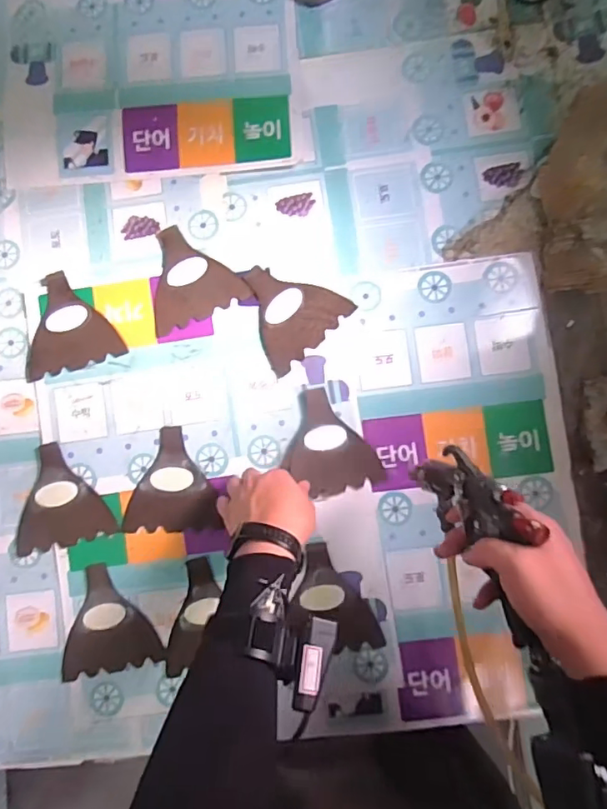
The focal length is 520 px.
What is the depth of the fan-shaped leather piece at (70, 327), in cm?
62.4
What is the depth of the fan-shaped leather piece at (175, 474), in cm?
61.9
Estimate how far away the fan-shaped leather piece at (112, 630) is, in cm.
60.1
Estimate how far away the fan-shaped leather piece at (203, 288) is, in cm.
62.2
